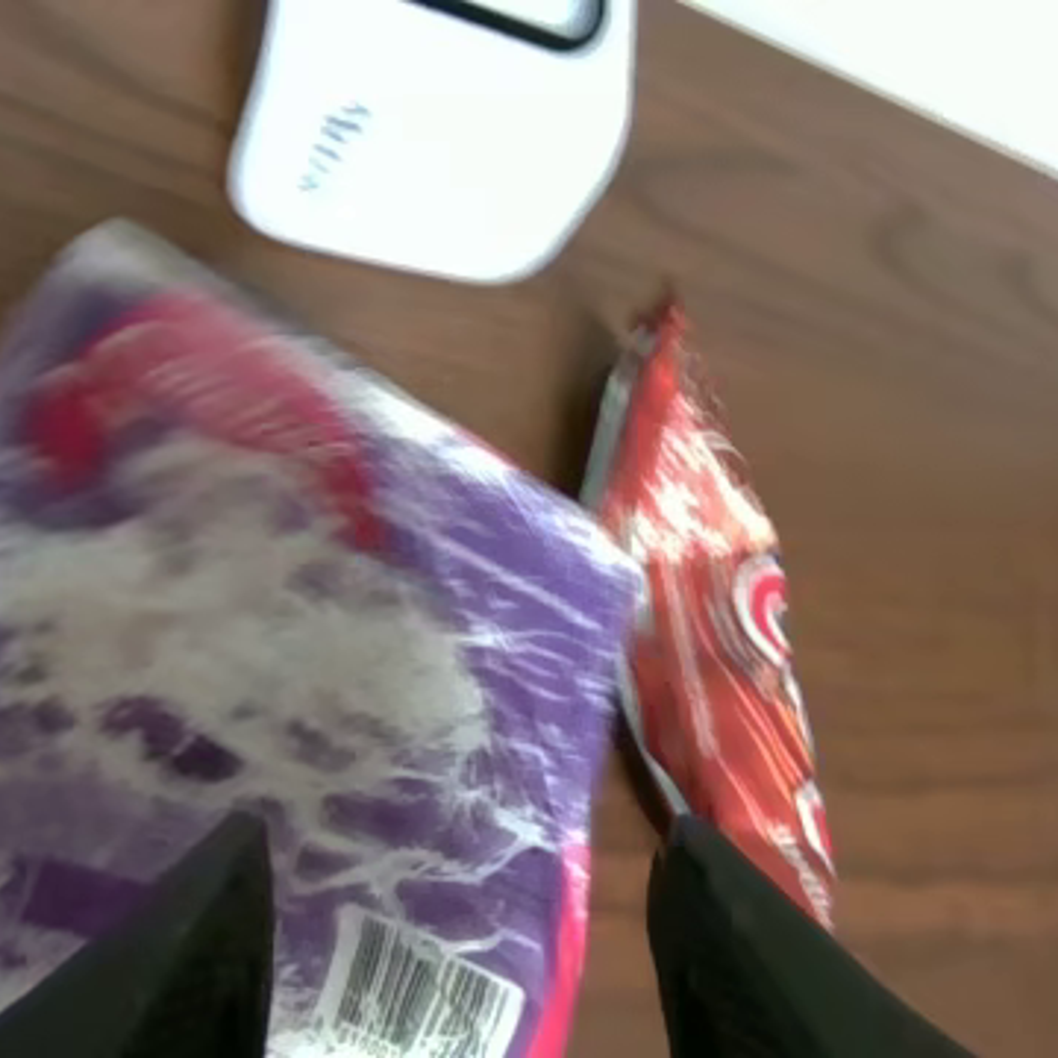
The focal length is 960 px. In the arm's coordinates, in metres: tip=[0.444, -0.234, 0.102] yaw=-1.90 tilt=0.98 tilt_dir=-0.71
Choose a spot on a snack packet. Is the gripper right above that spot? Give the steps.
Snack packet: at (218, 601)
Going straight down, the gripper lands at: (286, 893)
Error right in the picture ≈ -0.014 m
Error up in the picture ≈ 0.041 m
Picture right, in the arm's axes = (cos(yaw), sin(yaw)) = (cos(-1.90), sin(-1.90)) = (-0.323, -0.946)
Picture up, in the arm's axes = (-sin(yaw), cos(yaw)) = (0.946, -0.323)
Move = error right * picture right + error up * picture up = -0.014 * (-0.323, -0.946) + 0.041 * (0.946, -0.323) = (0.043, 0.000) m
Goal = tip + move = (0.444, -0.234) + (0.043, 0.000) = (0.487, -0.234) m
Length of the move = sqrt(0.043^2 + 0.000^2) = 0.043 m
Lined up (within 0.02 m)? 0.043 >= 0.02, so no
